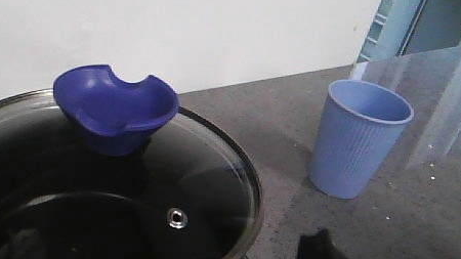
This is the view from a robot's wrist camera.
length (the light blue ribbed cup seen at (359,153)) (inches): 4.8
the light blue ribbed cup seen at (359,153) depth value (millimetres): 488
